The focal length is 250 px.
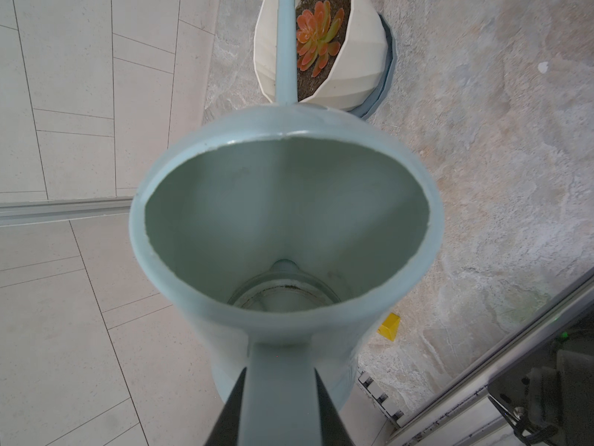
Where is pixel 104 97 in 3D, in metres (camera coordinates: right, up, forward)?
(-0.401, 0.244, 0.503)

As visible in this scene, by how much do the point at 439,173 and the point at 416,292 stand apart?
14.9 centimetres

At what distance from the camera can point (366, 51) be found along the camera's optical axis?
272mm

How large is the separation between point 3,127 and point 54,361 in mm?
392

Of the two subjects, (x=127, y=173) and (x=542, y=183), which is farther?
(x=127, y=173)

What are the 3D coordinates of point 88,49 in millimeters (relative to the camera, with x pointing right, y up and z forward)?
(-395, 306, 459)

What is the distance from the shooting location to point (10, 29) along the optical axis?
385 mm

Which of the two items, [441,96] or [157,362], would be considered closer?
[441,96]

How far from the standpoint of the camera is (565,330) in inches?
9.93

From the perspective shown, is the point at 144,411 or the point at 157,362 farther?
the point at 157,362

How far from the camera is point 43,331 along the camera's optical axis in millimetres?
347

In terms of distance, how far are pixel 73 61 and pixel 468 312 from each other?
74.6cm

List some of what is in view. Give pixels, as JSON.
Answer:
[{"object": "pale blue plastic watering can", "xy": [281, 216]}, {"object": "soil", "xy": [306, 83]}]

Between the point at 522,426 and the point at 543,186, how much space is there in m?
0.234

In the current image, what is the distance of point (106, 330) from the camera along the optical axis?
0.382 metres

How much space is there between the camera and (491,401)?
0.964 feet

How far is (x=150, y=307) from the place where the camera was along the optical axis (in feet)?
1.443

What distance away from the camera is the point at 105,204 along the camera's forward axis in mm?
574
